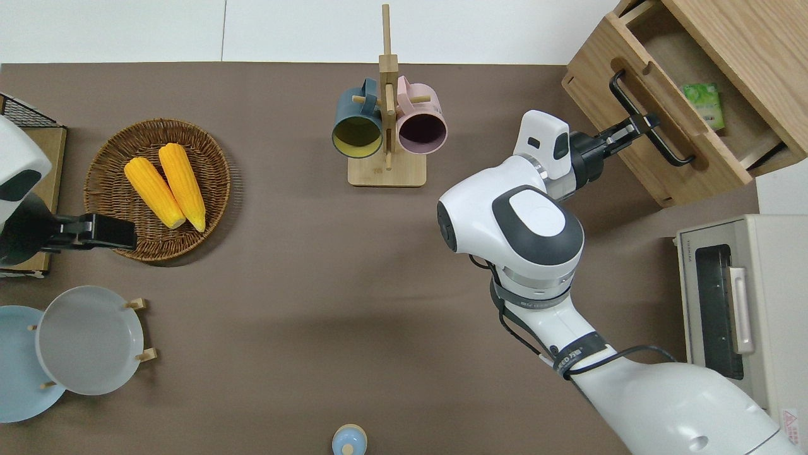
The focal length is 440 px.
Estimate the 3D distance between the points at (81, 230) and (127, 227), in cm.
5.1
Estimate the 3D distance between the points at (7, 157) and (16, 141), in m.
0.015
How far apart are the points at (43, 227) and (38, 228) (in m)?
0.006
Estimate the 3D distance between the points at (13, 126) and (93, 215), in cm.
10.4
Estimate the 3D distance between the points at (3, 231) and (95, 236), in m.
0.071
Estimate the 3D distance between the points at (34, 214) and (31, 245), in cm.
2.9
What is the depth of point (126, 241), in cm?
47.7
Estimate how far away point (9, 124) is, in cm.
36.3
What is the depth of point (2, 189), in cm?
34.5
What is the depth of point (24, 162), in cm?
35.2
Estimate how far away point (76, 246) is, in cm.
45.8
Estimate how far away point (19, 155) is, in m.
0.352
